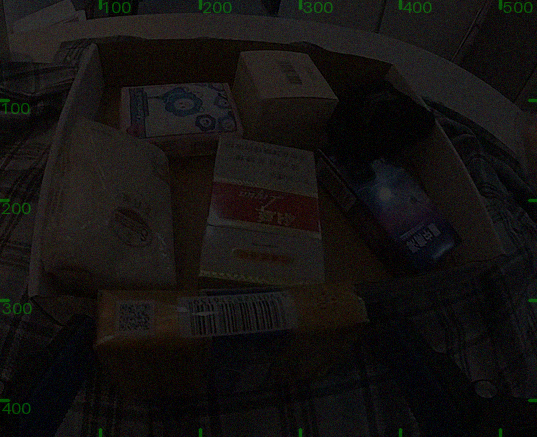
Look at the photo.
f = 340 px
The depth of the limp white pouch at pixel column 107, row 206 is 12 centimetres.
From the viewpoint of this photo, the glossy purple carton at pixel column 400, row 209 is 18 centimetres away.
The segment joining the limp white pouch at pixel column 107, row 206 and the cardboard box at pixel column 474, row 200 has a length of 20 centimetres.
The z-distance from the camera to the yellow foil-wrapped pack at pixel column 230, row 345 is 9 centimetres.
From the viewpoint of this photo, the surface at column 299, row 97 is 18 centimetres away.
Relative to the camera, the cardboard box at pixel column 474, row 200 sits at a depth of 18 centimetres.
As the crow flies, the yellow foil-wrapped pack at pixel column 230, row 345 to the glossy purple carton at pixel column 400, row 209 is 13 centimetres.
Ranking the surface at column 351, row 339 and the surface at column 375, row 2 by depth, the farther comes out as the surface at column 375, row 2.
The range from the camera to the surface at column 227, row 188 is 16 centimetres.
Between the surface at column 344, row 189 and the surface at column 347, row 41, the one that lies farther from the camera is the surface at column 347, row 41.
